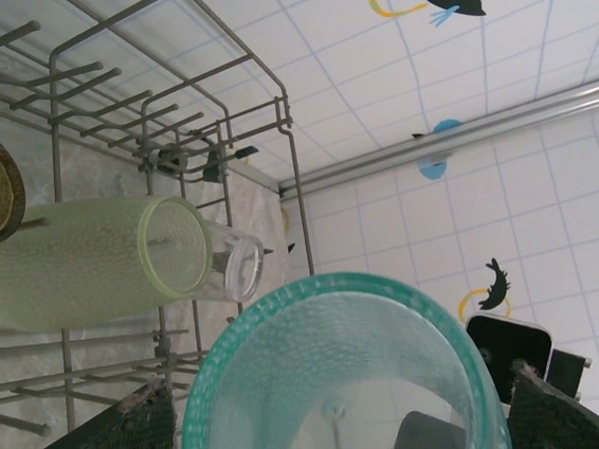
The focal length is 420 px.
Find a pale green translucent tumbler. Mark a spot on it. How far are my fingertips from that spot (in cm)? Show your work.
Where the fingertips would meet: at (343, 399), depth ≈ 9.6 cm
Pale green translucent tumbler: at (97, 262), depth ≈ 20.9 cm
Forward = object depth - fingertip depth = 20.9 - 9.6 = 11.3 cm
Right of the fingertips ≈ -12.3 cm
Down from the fingertips ≈ -3.0 cm
Straight-line distance = √(forward² + right² + down²) = √(11.3² + (-12.3)² + (-3.0)²) = 17.0 cm
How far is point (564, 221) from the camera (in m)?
0.641
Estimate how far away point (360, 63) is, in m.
0.487
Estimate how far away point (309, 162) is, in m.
0.728
